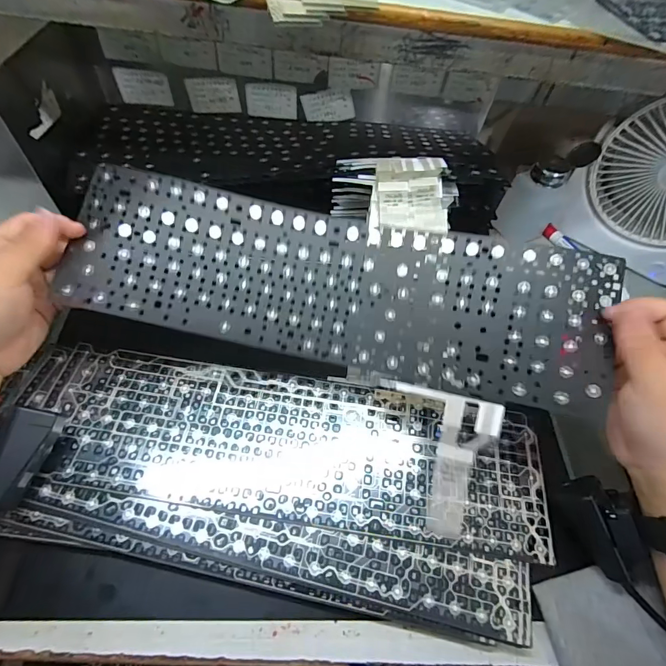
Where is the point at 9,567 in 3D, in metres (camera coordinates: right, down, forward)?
(-0.243, 0.177, 0.298)

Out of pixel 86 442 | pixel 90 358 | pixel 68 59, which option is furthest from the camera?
pixel 68 59

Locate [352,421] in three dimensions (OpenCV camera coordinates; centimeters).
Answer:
(1.7, 7.7, 34.2)

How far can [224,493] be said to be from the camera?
305 millimetres

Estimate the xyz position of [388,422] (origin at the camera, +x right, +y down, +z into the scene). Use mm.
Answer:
(49, 79, 344)

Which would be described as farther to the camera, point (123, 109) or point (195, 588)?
point (123, 109)

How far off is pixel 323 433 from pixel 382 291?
0.430ft

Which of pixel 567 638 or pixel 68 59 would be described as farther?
pixel 68 59

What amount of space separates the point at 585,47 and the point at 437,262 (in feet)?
0.592

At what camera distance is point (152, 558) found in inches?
11.13

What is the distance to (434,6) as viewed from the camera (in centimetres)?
26.9

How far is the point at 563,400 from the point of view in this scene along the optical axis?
27.9 cm

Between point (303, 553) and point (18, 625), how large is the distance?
0.633 ft

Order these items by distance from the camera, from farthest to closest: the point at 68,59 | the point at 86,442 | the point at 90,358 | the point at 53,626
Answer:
the point at 68,59, the point at 90,358, the point at 86,442, the point at 53,626

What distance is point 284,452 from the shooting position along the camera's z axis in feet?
1.067

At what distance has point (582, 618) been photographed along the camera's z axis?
0.286m

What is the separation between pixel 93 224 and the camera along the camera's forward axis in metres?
0.316

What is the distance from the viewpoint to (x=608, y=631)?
28.4 cm

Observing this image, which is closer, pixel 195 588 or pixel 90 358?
pixel 195 588

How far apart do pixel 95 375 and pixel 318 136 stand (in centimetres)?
34.5

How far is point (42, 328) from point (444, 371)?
0.332m

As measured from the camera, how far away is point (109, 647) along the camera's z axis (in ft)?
0.857

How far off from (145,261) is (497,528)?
1.151 ft
